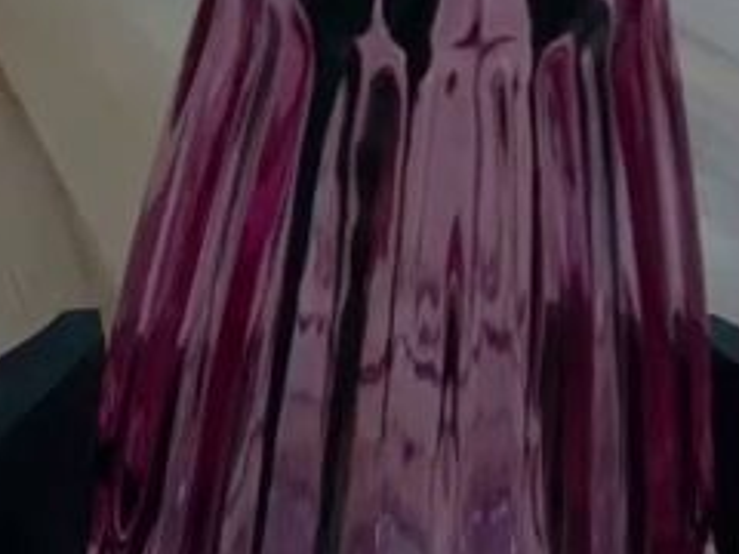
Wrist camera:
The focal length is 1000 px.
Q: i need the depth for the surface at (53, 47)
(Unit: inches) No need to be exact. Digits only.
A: 10
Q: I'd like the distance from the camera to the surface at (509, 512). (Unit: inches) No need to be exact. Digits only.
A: 3
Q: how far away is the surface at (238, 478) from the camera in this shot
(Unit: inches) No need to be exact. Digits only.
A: 3
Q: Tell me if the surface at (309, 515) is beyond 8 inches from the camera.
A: no
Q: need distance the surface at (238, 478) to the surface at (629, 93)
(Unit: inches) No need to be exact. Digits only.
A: 2
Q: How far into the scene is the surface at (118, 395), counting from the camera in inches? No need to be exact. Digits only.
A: 4
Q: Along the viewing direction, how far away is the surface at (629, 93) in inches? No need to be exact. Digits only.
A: 3
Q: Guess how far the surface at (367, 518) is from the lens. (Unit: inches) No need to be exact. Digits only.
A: 3
